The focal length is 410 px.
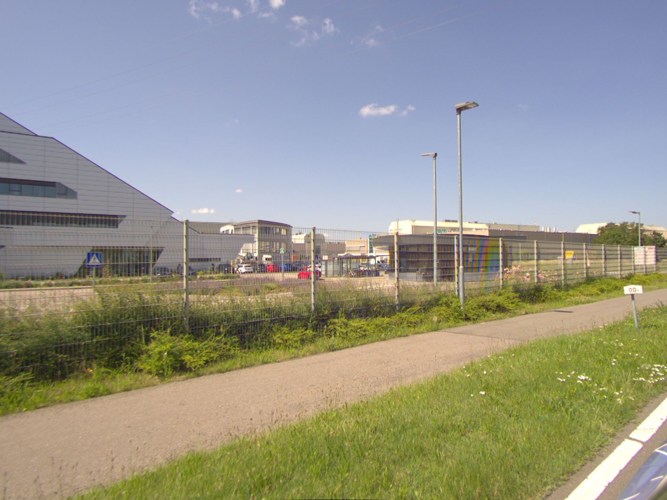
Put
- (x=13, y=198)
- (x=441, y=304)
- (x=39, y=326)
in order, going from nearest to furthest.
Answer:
(x=39, y=326), (x=441, y=304), (x=13, y=198)

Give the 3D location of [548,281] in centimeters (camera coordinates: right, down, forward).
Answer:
(811, 116, 1551)

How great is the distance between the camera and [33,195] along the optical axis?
55959mm

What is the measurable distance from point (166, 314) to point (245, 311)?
1.41 meters

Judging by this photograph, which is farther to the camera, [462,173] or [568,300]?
[568,300]

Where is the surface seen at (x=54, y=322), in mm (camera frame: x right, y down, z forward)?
(-3580, 895, 5354)

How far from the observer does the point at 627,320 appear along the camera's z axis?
27.6ft

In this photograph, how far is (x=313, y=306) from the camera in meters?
8.10

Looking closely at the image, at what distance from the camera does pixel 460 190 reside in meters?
10.2

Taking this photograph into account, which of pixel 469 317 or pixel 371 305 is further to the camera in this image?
pixel 469 317

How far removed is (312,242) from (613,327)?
19.3ft

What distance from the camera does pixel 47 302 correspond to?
19.3 ft

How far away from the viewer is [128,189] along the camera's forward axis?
62.0m

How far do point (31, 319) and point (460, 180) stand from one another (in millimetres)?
9021

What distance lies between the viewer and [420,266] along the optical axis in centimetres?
1027

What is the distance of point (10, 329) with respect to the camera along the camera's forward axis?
512 cm

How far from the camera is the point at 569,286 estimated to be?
52.7 feet

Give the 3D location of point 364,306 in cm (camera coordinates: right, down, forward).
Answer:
(70, 119, 906)

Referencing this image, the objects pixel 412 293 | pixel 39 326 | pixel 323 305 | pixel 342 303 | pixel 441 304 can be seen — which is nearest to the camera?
pixel 39 326

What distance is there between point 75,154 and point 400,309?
208 feet

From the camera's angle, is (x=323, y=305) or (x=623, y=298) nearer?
(x=323, y=305)

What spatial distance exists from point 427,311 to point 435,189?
601cm

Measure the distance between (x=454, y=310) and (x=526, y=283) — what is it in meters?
5.54
